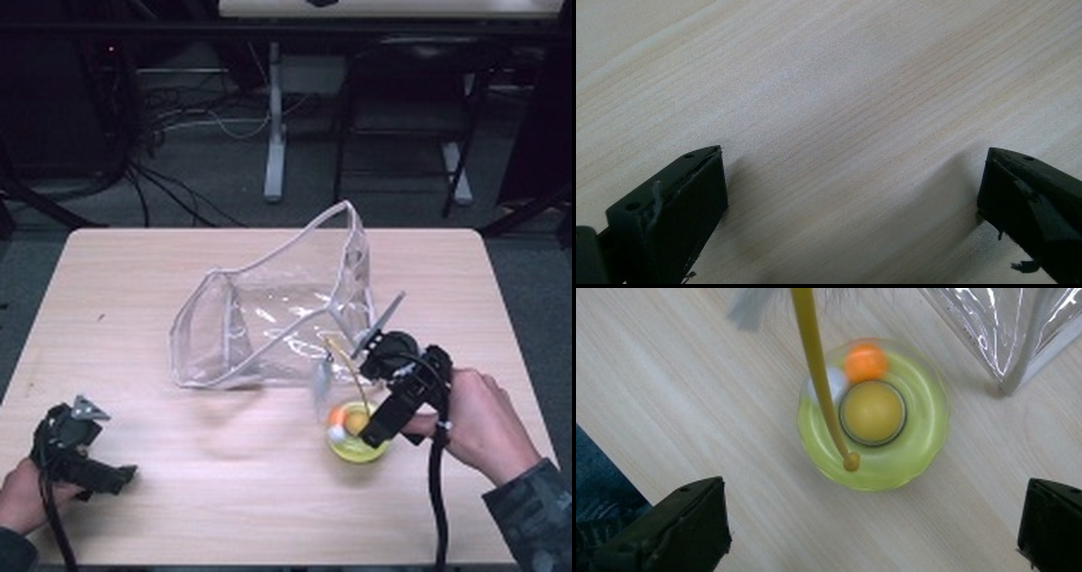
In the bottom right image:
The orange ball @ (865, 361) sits seven inches from the camera.
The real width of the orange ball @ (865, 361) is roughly one inch.
